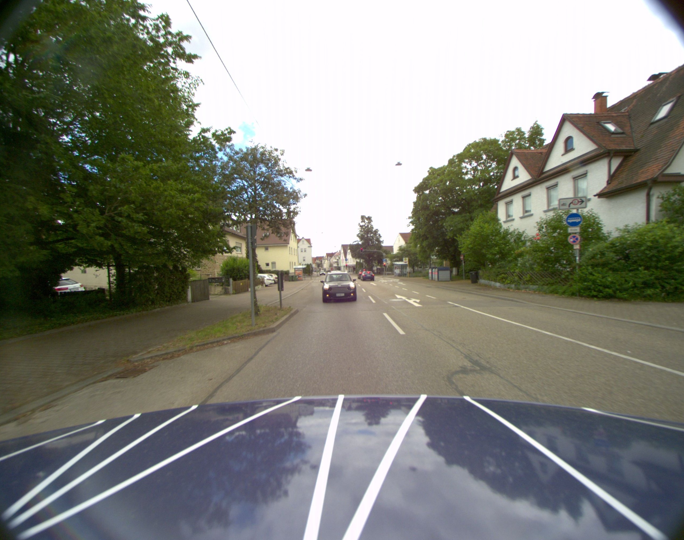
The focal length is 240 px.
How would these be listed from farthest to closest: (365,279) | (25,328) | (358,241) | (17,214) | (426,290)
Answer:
(358,241) > (365,279) > (426,290) > (25,328) > (17,214)

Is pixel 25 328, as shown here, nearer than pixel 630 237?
Yes

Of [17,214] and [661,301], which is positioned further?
[661,301]

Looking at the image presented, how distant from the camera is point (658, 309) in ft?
27.5

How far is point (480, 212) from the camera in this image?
2342 centimetres

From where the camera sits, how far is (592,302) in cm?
975

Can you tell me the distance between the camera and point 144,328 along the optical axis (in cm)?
756

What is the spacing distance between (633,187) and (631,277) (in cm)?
413

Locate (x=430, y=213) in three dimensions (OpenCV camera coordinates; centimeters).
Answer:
(979, -623, 2720)

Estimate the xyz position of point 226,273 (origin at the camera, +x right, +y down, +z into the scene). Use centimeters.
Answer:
(-1023, 33, 2148)

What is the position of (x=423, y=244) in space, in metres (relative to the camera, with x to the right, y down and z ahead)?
(11.28, -3.54, 33.77)

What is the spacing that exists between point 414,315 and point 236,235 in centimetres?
2960

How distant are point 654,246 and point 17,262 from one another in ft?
59.6

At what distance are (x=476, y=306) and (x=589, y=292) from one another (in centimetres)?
409

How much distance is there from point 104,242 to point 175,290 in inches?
178

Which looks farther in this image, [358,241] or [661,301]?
[358,241]

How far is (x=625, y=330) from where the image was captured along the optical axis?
656 centimetres

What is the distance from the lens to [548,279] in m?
13.0

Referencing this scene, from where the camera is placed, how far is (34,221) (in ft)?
17.8

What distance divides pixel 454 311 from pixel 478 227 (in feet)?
30.4

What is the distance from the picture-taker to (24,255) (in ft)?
16.7

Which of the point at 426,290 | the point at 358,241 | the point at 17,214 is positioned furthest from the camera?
the point at 358,241

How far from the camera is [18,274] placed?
5097mm
